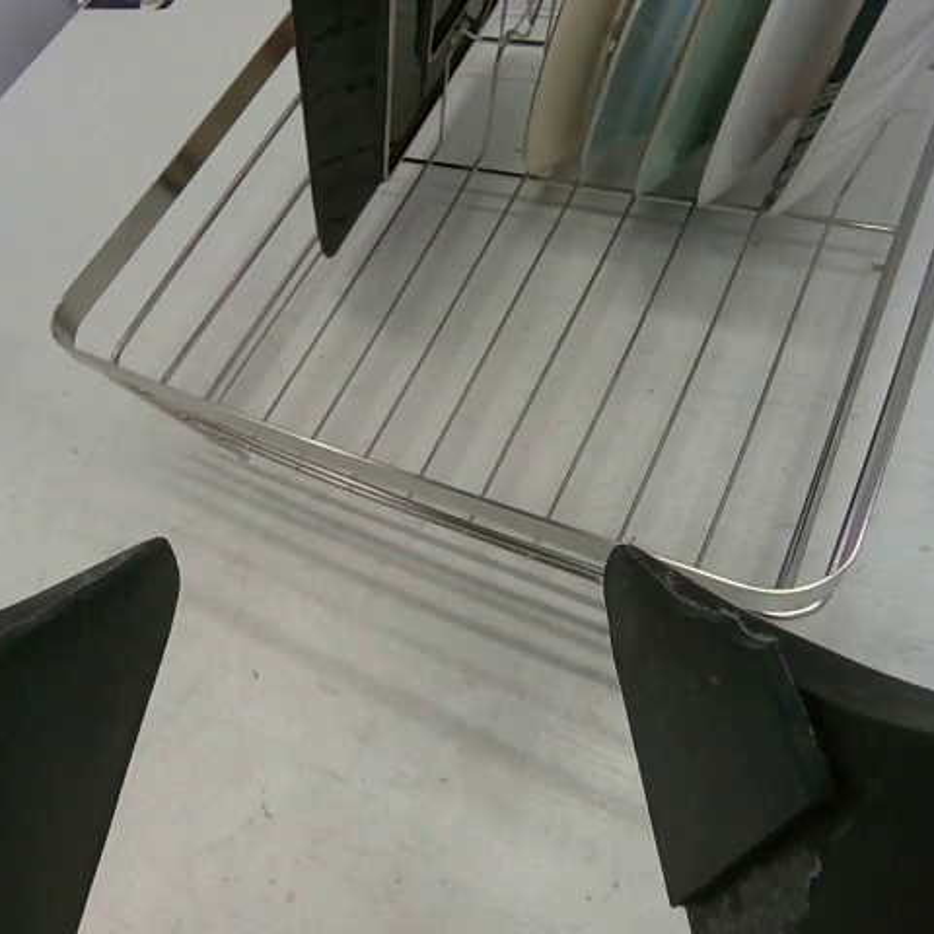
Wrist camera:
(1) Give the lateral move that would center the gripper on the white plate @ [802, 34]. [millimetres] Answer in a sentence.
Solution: To be in line with the white plate @ [802, 34], the fingertips should slide 130 millimetres to the right.
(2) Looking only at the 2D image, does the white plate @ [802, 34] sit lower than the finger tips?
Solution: No.
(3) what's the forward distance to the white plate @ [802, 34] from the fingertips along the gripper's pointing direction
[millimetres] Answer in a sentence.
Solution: Projected onto the approach axis, the distance from the fingertips to the white plate @ [802, 34] comes to 187 millimetres.
